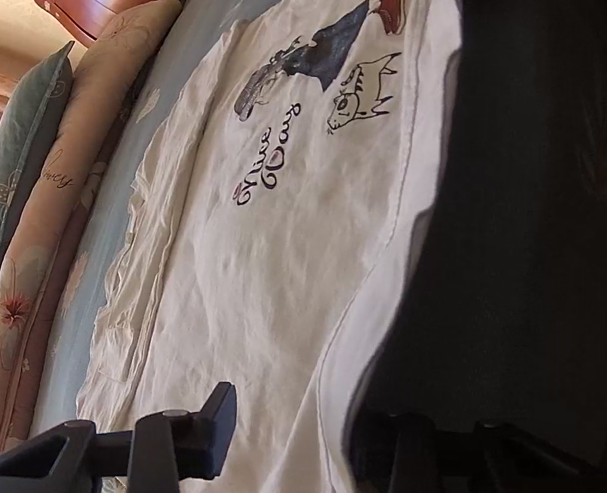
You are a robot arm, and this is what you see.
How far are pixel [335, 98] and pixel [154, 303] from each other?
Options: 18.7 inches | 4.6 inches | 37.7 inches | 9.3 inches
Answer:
9.3 inches
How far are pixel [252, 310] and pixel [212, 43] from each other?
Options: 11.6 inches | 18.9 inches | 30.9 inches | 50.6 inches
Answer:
18.9 inches
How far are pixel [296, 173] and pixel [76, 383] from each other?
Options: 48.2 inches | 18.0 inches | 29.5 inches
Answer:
18.0 inches
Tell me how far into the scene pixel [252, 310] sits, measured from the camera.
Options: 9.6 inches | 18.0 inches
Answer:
9.6 inches
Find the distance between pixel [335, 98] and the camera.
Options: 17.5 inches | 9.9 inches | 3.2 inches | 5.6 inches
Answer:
9.9 inches
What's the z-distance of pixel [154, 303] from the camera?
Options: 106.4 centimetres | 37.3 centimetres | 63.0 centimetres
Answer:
37.3 centimetres
